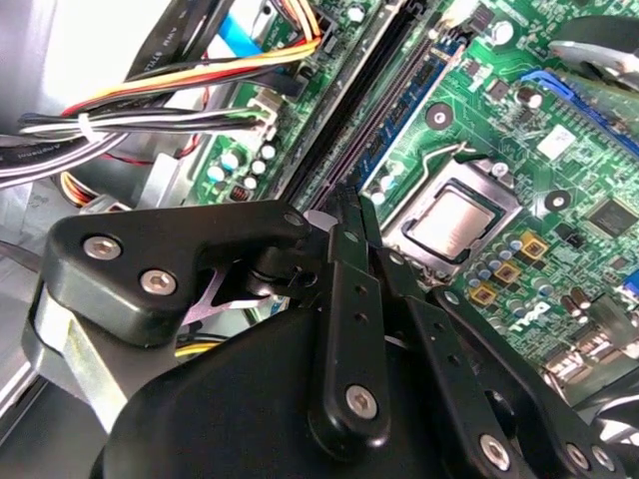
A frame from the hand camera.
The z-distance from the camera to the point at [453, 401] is 0.074 m.
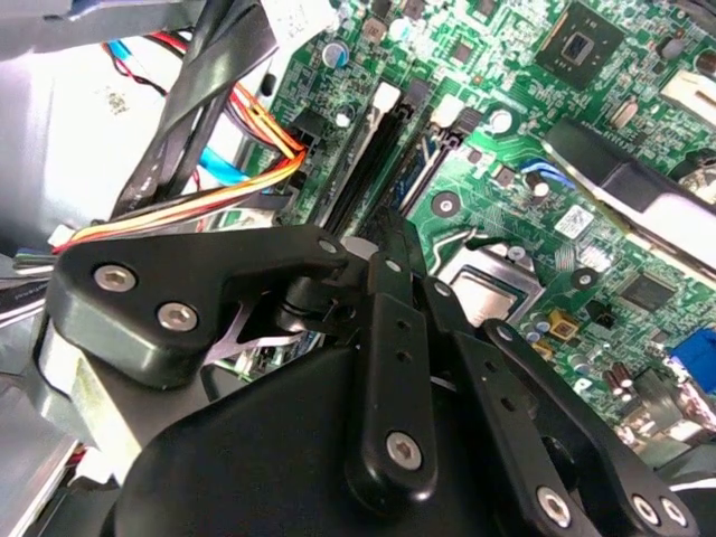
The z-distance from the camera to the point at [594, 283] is 0.201 m.
